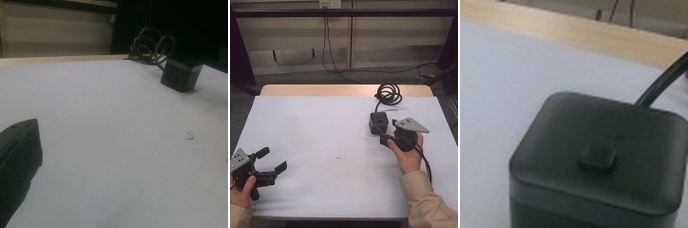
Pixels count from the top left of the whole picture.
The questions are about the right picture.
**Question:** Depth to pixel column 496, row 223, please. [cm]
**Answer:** 20.3 centimeters.

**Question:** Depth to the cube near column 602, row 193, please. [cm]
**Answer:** 14.6 centimeters.

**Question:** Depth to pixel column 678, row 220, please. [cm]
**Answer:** 21.6 centimeters.

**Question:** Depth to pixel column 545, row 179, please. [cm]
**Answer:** 14.9 centimeters.

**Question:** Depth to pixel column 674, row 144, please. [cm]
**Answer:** 17.0 centimeters.

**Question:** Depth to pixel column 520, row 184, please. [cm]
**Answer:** 15.0 centimeters.

